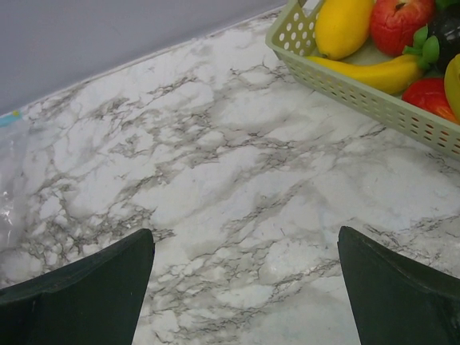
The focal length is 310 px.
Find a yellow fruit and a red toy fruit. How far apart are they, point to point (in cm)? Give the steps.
Yellow fruit: at (341, 28), depth ≈ 36.1 cm
Red toy fruit: at (396, 19), depth ≈ 32.4 cm
Offset in the image plane ≈ 4.9 cm
Depth offset = 36.1 − 32.4 = 3.7 cm
Straight-line distance = √(offset in the image plane² + depth offset²) = √(4.9² + 3.7²) = 6.1 cm
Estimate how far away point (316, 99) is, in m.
0.411
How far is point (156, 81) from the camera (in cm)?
54.2
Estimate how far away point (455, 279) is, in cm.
8.4
